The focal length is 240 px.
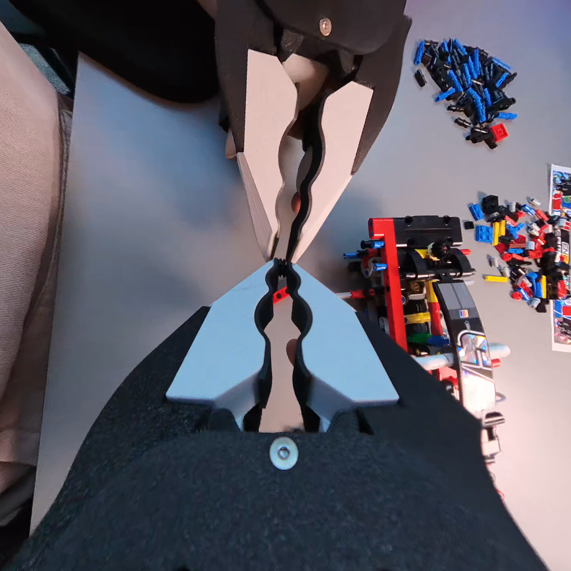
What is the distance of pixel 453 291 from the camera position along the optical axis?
159 mm

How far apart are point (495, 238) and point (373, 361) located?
0.851 ft

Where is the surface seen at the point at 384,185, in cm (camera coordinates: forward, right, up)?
(22.8, 9.4, 9.5)

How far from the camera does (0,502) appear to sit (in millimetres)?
177

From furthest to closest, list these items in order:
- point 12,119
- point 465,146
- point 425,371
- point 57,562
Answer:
point 465,146
point 12,119
point 425,371
point 57,562

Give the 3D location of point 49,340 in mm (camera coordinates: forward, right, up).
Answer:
(169, -166, -39)

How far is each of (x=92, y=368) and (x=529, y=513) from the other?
1.297 feet

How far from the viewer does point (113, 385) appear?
0.169m

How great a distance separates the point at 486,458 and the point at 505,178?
10.57 inches

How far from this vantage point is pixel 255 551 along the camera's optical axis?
0.038 metres

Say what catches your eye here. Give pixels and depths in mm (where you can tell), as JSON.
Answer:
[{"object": "small black pin", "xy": [281, 262]}, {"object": "printed sheet", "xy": [561, 330], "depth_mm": 250}]

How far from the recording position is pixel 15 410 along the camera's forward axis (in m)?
0.160

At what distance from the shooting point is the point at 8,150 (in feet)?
0.456

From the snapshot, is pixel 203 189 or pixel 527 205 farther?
pixel 527 205

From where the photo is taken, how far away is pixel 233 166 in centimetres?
20.1

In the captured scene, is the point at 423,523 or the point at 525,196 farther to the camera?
the point at 525,196

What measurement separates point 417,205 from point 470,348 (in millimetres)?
145

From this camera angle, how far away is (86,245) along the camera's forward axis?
0.573ft
